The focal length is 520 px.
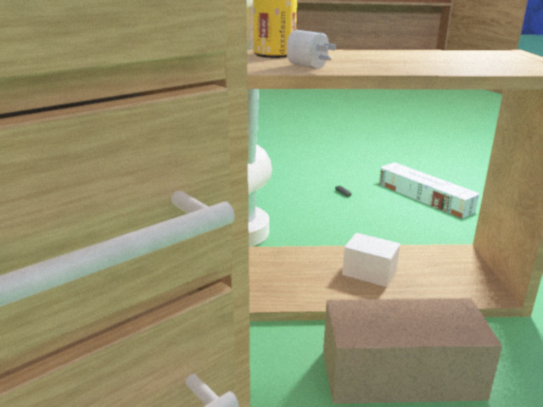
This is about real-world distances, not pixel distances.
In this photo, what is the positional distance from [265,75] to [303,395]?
347mm

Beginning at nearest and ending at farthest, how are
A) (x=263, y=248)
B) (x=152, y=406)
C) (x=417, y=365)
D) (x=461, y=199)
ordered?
1. (x=152, y=406)
2. (x=417, y=365)
3. (x=263, y=248)
4. (x=461, y=199)

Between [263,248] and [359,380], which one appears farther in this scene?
[263,248]

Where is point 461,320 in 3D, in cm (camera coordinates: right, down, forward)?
(20.6, 12.8, 56.6)

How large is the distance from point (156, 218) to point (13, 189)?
2.80 inches

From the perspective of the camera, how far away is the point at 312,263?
788 mm

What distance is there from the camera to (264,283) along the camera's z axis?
737 mm

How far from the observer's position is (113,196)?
0.246m

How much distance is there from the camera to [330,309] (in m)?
0.583

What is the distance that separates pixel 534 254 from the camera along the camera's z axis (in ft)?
2.168

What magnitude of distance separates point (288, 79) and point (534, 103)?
0.333 m

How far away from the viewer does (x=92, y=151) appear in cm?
23.2

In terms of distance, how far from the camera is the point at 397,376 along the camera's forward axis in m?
0.543

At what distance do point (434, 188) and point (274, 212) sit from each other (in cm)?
30.9

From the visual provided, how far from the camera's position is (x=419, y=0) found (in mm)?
2144

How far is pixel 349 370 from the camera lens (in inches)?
21.17

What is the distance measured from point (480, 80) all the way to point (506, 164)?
217 millimetres

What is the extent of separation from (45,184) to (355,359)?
39.6 cm

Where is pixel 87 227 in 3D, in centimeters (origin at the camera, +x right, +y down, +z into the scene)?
(-8.5, 1.1, 24.2)

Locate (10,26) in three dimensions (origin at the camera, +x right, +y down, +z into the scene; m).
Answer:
(-0.097, -0.066, 0.194)

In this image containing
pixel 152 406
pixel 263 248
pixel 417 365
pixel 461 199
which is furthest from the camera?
pixel 461 199
